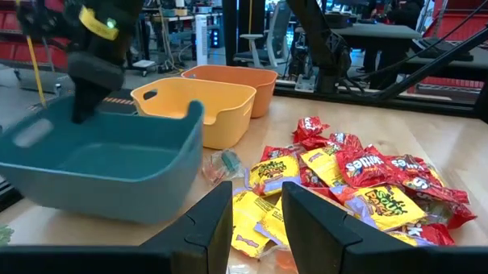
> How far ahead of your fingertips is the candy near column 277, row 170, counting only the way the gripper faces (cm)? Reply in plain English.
That'd be 21.7 centimeters.
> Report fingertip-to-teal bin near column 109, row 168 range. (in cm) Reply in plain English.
The fingertips are 31.2 centimeters from the teal bin near column 109, row 168.
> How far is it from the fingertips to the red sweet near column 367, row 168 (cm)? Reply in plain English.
Around 25.2 centimeters, I'd say.
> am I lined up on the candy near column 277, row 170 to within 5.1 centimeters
nope
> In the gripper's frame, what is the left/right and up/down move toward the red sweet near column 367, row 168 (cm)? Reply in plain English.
To line the gripper up with the red sweet near column 367, row 168 in its own frame, it should move 14.6 centimeters right and 7.6 centimeters down.
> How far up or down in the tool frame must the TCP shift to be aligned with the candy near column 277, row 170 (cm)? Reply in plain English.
For the arm to point straight at the candy near column 277, row 170, its up/down shift in the end effector's frame is 9.0 centimeters down.
